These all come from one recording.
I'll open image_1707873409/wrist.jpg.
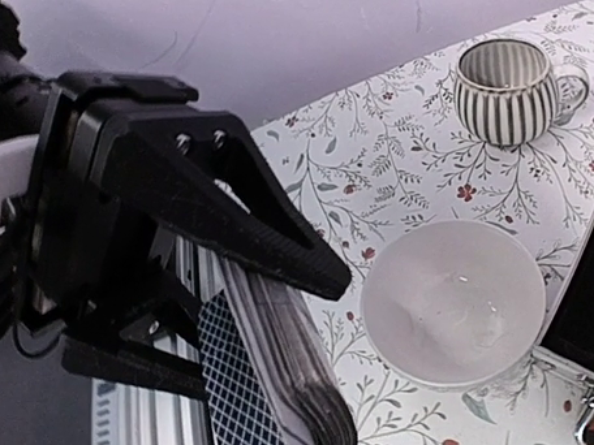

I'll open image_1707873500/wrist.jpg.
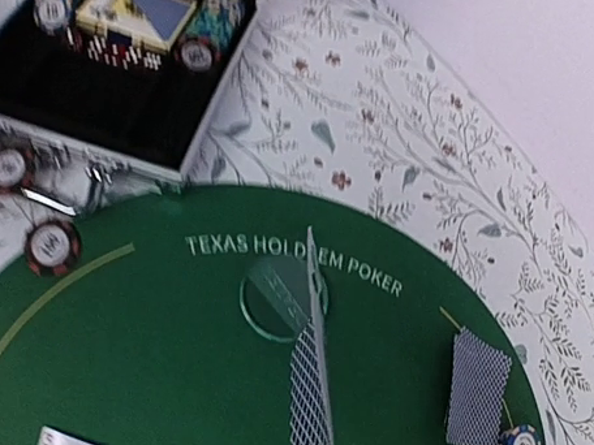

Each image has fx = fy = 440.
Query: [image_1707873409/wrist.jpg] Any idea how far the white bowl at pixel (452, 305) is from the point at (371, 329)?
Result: Approximately 0.073 metres.
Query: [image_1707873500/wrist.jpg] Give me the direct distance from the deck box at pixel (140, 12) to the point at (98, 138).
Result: Approximately 0.139 metres.
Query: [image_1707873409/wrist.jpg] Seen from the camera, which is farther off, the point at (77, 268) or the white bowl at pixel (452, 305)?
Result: The white bowl at pixel (452, 305).
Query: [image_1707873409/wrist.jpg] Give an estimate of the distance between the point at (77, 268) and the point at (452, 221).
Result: Approximately 0.235 metres.
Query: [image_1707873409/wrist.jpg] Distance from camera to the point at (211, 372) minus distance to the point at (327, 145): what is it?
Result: Approximately -0.357 metres.
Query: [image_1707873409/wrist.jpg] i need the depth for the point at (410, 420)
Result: Approximately 0.283 metres.
